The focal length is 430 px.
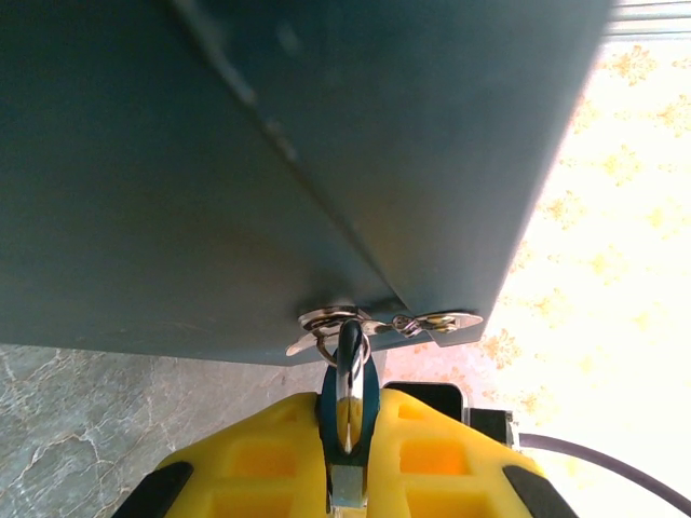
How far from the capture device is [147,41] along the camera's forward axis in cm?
3.2

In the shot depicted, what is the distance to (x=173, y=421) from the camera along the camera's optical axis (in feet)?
0.570

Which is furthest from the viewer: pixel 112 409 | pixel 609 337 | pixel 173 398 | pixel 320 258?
pixel 609 337

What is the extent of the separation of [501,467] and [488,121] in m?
0.050

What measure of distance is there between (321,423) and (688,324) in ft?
2.201

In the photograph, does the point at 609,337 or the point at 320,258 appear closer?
the point at 320,258

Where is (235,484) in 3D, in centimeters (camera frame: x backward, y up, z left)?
(-5.9, -3.1, 1.5)

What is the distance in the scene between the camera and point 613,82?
600 mm

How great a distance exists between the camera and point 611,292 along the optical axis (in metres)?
0.585

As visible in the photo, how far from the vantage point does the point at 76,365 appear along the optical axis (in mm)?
127

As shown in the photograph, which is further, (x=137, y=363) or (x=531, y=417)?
(x=531, y=417)

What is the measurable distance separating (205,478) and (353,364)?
2.8 cm

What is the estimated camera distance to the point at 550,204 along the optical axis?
61.7 centimetres

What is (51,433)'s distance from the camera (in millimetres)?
121

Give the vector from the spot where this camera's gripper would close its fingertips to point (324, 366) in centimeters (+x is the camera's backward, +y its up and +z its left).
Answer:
(-25.5, -5.3, 1.4)

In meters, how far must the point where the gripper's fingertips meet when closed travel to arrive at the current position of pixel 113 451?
0.100

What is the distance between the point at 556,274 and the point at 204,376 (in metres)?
0.560

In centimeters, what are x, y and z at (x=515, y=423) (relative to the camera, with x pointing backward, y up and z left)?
(-20.7, -8.0, -8.6)

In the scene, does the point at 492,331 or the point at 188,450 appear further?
the point at 492,331

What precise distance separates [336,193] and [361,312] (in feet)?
0.132

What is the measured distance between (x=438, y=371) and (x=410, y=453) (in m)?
0.603

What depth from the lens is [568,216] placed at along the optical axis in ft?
1.998

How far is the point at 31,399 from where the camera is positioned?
0.115 meters

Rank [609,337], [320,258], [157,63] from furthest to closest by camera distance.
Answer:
[609,337] > [320,258] > [157,63]

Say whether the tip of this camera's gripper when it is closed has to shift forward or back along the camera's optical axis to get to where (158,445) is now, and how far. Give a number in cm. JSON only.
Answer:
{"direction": "forward", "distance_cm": 7.3}

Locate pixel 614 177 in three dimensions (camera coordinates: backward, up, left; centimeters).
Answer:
(-59.4, 11.6, -38.7)

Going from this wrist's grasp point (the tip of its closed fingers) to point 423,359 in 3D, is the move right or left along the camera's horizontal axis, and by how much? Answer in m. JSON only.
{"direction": "right", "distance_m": 0.126}
